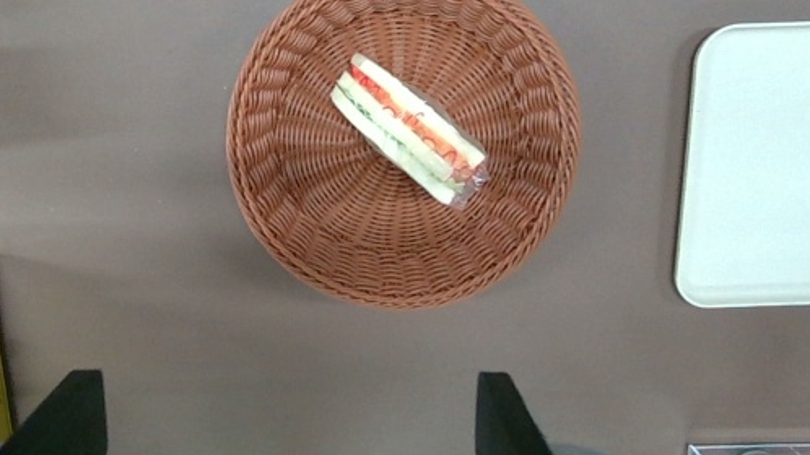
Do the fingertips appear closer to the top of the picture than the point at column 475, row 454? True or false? True
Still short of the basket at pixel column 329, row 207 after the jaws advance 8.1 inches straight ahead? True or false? True
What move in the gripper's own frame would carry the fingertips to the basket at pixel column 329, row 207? 0.1 inches right, 1.7 inches down, 16.4 inches forward
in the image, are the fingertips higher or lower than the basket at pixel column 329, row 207 Lower
